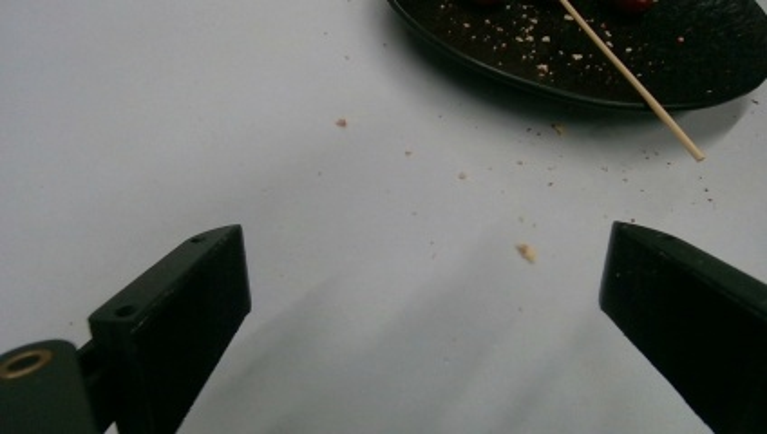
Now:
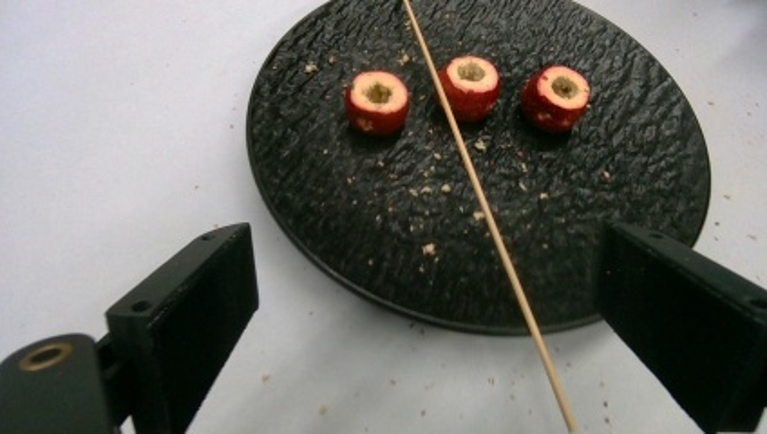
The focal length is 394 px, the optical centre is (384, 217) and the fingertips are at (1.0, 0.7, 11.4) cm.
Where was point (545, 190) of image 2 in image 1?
[628, 48]
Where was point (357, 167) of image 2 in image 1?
[470, 19]
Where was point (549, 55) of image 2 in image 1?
out of view
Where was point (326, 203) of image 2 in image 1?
[451, 32]
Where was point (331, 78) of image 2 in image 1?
out of view
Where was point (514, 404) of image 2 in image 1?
[628, 185]
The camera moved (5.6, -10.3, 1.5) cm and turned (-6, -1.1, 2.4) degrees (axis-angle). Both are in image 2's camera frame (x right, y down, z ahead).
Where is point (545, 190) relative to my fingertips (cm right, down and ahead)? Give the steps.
Same point in image 1: (628, 48)
Lens distortion: small
With the camera's turn undone = (628, 48) rotated by (6, 1.1, -2.4) degrees = (644, -17)
Parallax in y = -17 - 190 = -207 px
Pixels from centre = -17 - 217 = -234 px
Depth = (focal length * move down - pixels from centre * move ahead) / parallax = (394 * (-10.3) - (-234) * 1.5) / (-207) = (-4058.2 - (-351)) / (-207) = -3707.2 / (-207) = 17.9 cm
Right of the camera = (x - centre x) * depth / focal length = (545 - 384) * 17.9 / 394 = 7.3 cm
Down from the camera = (y - centre y) * depth / focal length = (190 - 217) * 17.9 / 394 = -1.2 cm
From the fingertips = (right, down, depth) - fingertips = (7.3, -1.2, 17.9) - (1.0, 0.7, 11.4) = (6.3, -1.9, 6.5) cm
Between the fingers? no
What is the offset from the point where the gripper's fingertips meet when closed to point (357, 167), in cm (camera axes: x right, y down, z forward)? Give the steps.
Same point in image 1: (470, 19)
Lens distortion: small
With the camera's turn undone = (470, 19) rotated by (6, 1.1, -2.4) degrees = (474, -41)
Parallax in y = -41 - 167 = -208 px
Pixels from centre = -41 - 217 = -258 px
Depth = (focal length * move down - pixels from centre * move ahead) / parallax = (394 * (-10.3) - (-258) * 1.5) / (-208) = (-4058.2 - (-387)) / (-208) = -3671.2 / (-208) = 17.6 cm
Right of the camera = (x - centre x) * depth / focal length = (357 - 384) * 17.6 / 394 = -1.2 cm
Down from the camera = (y - centre y) * depth / focal length = (167 - 217) * 17.6 / 394 = -2.2 cm
From the fingertips = (right, down, depth) - fingertips = (-1.2, -2.2, 17.6) - (1.0, 0.7, 11.4) = (-2.2, -2.9, 6.2) cm
Between the fingers? no
